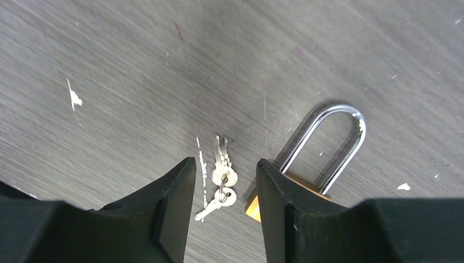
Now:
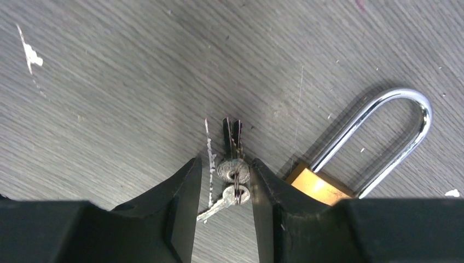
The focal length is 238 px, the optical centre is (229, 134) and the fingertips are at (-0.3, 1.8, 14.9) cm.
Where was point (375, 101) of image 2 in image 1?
[321, 115]
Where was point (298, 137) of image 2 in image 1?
[268, 147]
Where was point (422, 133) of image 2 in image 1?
[362, 139]
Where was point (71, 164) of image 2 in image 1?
[98, 176]
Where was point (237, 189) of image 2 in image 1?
[225, 191]
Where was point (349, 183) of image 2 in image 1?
[315, 182]
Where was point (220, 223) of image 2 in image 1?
[215, 222]
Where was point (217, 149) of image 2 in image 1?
[207, 159]
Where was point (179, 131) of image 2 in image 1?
[178, 146]
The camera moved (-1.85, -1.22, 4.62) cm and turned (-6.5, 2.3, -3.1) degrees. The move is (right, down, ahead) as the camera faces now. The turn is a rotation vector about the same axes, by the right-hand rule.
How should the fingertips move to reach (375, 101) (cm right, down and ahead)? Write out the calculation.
In image 1: (321, 115)
Lens distortion: small
With the camera's turn undone = (321, 115) rotated by (6.5, -2.3, 3.1) degrees = (313, 93)
Shift in x = 313 - 375 = -62 px
Pixels from centre = 313 - 229 = 84 px
Depth = (focal length * move right - pixels from centre * move ahead) / shift = (238 * (-1.85) - 84 * 4.62) / (-62) = (-440.3 - 388.08) / (-62) = -828.38 / (-62) = 13.4 cm
Right of the camera = (x - centre x) * depth / focal length = (375 - 229) * 13.4 / 238 = 8.2 cm
Down from the camera = (y - centre y) * depth / focal length = (101 - 134) * 13.4 / 238 = -1.9 cm
Offset = (right, down, depth) - fingertips = (8.2, -1.9, 13.4) - (-0.3, 1.8, 14.9) = (8.5, -3.7, -1.5) cm
Between the fingers? no
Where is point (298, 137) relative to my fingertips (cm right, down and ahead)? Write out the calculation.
In image 1: (268, 147)
Lens distortion: small
With the camera's turn undone = (268, 147) rotated by (6.5, -2.3, 3.1) degrees = (258, 122)
Shift in x = 258 - 298 = -40 px
Pixels from centre = 258 - 229 = 29 px
Depth = (focal length * move right - pixels from centre * move ahead) / shift = (238 * (-1.85) - 29 * 4.62) / (-40) = (-440.3 - 133.98) / (-40) = -574.28 / (-40) = 14.4 cm
Right of the camera = (x - centre x) * depth / focal length = (298 - 229) * 14.4 / 238 = 4.2 cm
Down from the camera = (y - centre y) * depth / focal length = (137 - 134) * 14.4 / 238 = 0.2 cm
Offset = (right, down, depth) - fingertips = (4.2, 0.2, 14.4) - (-0.3, 1.8, 14.9) = (4.5, -1.6, -0.5) cm
Between the fingers? maybe
